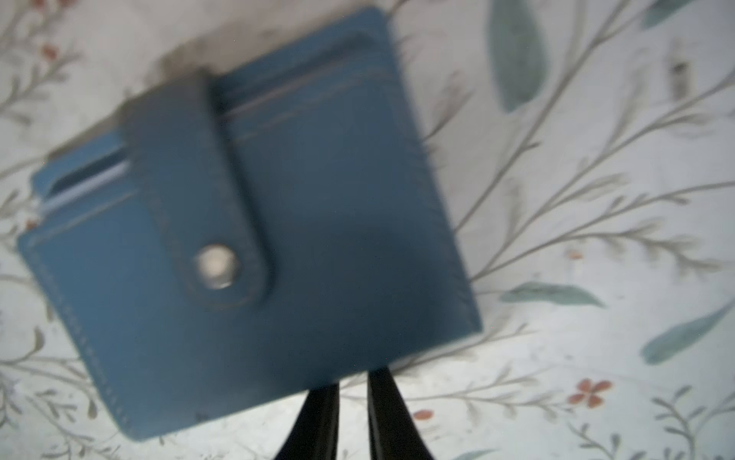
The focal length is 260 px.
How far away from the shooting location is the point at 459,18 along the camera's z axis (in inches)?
2.53

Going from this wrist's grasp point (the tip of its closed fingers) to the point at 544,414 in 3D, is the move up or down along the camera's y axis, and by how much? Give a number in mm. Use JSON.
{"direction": "down", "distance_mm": 20}

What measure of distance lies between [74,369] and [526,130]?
0.177 metres

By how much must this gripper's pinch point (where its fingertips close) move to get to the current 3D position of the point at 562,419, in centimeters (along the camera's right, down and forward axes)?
(8.3, 2.3, 0.9)

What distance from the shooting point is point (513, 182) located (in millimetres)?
76

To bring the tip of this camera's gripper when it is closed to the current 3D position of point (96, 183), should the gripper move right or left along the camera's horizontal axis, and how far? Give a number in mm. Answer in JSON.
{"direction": "left", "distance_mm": 66}

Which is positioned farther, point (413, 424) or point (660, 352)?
point (660, 352)

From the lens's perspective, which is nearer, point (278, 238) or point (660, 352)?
point (278, 238)

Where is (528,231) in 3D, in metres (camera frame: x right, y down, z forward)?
(0.054, 0.002, 0.081)

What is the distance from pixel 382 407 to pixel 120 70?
4.21 inches

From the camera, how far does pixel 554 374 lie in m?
0.097

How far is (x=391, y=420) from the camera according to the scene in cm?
6.1

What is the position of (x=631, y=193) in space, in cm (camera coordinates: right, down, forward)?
(8.3, -0.9, 7.7)

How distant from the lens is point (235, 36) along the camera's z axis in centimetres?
6.6

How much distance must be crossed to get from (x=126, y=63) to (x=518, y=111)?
106mm

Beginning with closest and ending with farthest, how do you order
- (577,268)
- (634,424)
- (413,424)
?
(413,424) < (577,268) < (634,424)

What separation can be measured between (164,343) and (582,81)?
0.133m

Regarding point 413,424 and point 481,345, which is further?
point 481,345

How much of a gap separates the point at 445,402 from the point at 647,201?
9.2 centimetres

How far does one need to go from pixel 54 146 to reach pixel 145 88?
1.34 inches

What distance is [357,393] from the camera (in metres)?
0.100

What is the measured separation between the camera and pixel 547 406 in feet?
0.334

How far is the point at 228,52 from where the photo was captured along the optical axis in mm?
67

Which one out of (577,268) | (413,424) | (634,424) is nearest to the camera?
(413,424)

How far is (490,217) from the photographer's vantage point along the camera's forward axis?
3.13 inches

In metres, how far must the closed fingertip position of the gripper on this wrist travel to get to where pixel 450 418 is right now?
0.044

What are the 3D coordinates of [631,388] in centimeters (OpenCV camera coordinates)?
(10.6, 5.9, 10.0)
